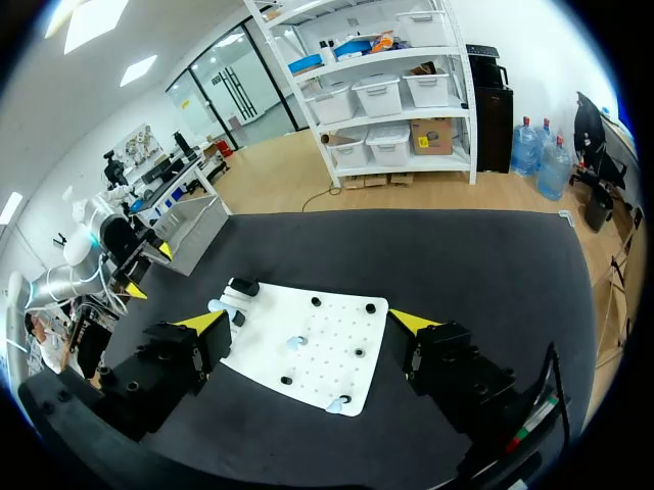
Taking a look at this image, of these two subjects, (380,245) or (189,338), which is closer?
(189,338)

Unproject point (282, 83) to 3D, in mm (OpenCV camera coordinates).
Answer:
(-516, -2527, 2832)

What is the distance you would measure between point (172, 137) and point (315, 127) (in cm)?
400.7

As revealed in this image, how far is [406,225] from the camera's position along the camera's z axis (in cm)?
34.1

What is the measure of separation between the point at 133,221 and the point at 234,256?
302.1cm

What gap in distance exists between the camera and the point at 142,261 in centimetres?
33.2

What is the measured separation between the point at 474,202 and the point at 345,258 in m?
1.353

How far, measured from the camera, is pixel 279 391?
8.93 inches

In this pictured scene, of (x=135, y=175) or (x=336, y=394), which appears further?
(x=135, y=175)

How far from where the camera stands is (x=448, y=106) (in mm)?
989

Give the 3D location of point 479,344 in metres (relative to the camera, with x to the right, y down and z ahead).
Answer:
(0.194, 0.125, 0.174)

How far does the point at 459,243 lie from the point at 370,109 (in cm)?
122.5

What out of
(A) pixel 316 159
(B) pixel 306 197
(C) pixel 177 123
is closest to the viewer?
(B) pixel 306 197

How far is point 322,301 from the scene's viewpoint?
0.992 feet

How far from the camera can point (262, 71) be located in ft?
8.881

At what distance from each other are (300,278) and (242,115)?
419.5cm

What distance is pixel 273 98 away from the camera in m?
3.107

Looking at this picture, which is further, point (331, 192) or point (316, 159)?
point (316, 159)

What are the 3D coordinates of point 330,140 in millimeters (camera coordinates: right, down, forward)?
(120, -721, 1476)

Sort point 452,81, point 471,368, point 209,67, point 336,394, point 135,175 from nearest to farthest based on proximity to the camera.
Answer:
point 471,368 < point 336,394 < point 452,81 < point 209,67 < point 135,175

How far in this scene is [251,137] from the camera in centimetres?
387.1

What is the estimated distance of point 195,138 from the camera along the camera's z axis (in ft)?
13.296

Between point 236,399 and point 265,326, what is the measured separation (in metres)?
0.130
